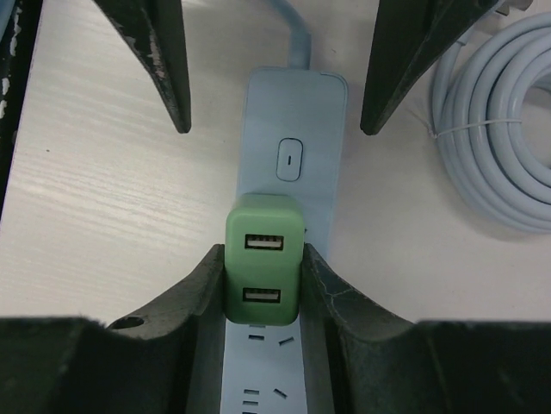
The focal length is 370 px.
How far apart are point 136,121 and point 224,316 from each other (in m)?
0.13

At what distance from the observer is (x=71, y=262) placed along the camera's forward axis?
0.20m

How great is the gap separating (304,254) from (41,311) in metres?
0.16

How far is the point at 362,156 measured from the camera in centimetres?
21.1

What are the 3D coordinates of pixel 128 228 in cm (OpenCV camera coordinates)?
(-8.1, 1.2, 20.4)

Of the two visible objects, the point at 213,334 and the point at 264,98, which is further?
the point at 264,98

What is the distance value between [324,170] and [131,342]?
0.13 meters

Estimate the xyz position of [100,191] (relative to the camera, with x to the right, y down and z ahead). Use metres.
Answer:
(-0.096, -0.008, 0.200)

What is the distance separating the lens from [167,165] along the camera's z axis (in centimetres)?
20.2

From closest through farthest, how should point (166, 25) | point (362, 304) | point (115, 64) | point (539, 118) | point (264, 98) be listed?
1. point (362, 304)
2. point (166, 25)
3. point (264, 98)
4. point (115, 64)
5. point (539, 118)

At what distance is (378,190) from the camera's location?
21.4 cm

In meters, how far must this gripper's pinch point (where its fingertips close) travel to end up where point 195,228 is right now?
0.07

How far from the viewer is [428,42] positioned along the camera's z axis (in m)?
0.12

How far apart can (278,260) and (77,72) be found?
154 millimetres

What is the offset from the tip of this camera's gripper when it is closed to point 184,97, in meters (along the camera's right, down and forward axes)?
(-0.033, -0.063, 0.004)

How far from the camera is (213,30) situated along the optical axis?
0.640 ft

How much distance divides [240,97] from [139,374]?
174 mm

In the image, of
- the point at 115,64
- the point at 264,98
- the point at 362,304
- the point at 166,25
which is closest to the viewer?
the point at 362,304

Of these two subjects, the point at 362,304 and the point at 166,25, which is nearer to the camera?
the point at 362,304

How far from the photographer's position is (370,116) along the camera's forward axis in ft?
0.56

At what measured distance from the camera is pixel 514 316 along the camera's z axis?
0.764ft

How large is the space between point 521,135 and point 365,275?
0.347ft

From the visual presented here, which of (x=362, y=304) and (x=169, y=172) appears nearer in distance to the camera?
(x=362, y=304)

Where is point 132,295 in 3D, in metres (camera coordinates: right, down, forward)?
(-0.082, 0.050, 0.209)

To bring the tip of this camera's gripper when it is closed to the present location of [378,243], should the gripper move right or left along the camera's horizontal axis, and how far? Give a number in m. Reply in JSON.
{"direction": "right", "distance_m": 0.065}

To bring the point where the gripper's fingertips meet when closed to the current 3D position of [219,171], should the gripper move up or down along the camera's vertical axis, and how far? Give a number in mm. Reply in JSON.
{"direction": "up", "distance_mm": 37}

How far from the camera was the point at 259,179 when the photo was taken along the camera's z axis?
0.16m
